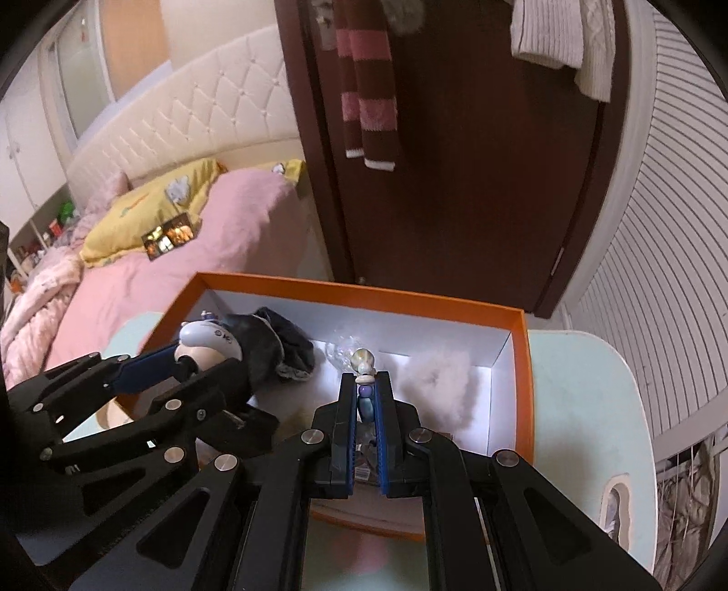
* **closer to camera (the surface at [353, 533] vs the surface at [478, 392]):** the surface at [353, 533]
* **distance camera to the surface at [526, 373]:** 0.124 m
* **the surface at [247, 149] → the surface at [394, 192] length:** 0.448 m
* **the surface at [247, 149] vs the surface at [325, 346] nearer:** the surface at [325, 346]
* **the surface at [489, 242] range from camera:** 0.719 m
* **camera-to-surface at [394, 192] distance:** 0.685 m
